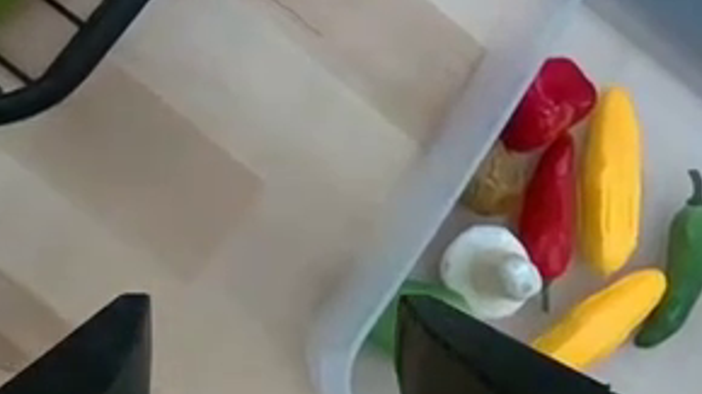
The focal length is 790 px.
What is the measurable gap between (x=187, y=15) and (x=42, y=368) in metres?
0.195

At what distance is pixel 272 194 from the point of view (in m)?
0.258

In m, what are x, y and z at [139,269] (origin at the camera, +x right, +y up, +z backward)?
(-0.067, -0.023, -0.240)

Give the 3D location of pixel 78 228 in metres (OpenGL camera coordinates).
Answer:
(-0.085, -0.010, -0.235)

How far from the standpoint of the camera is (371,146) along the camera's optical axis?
0.272 metres

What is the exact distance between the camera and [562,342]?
0.879ft

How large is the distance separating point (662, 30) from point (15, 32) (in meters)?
0.227

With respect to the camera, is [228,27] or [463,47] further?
[463,47]

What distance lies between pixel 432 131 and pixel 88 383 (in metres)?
0.217

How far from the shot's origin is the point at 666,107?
312 millimetres

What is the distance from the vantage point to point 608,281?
0.956 ft

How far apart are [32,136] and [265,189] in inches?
3.00

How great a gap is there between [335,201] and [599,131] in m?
0.094

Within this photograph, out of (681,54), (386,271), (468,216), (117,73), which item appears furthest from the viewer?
(681,54)

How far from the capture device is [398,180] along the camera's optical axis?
0.899 ft

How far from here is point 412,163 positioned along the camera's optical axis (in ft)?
0.909

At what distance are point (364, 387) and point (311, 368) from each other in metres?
0.018

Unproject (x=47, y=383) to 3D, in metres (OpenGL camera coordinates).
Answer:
(-0.030, -0.018, -0.074)

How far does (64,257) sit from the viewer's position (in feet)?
0.763

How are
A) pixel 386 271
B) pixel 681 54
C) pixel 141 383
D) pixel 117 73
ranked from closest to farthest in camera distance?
pixel 141 383
pixel 386 271
pixel 117 73
pixel 681 54

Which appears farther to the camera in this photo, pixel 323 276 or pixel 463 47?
pixel 463 47

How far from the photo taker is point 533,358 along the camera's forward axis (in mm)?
90

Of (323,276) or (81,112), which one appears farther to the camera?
(323,276)
